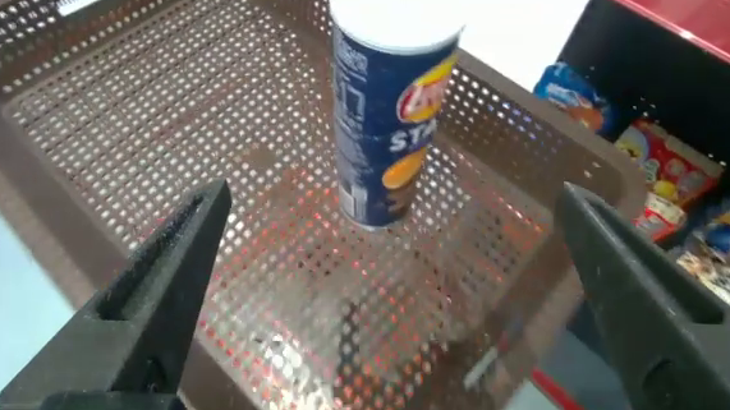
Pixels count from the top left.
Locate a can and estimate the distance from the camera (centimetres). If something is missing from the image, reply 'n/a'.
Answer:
(385, 124), 25.4cm
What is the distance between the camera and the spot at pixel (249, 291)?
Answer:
36.2cm
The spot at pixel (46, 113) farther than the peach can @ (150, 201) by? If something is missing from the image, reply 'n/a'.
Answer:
n/a
